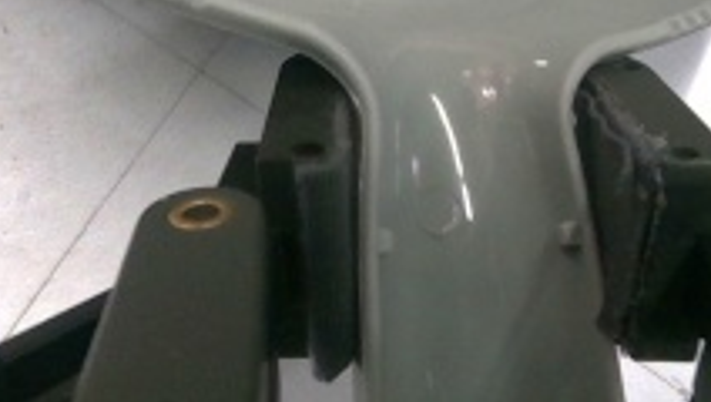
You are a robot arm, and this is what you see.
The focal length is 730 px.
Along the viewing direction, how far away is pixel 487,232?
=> I'd say 0.094m.
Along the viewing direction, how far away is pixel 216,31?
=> I'd say 0.121m.
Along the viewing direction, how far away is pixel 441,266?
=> I'd say 0.092m.
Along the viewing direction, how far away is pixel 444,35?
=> I'd say 0.109m.
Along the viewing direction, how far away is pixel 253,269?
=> I'd say 0.071m.
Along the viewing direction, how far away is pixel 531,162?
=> I'd say 0.097m.
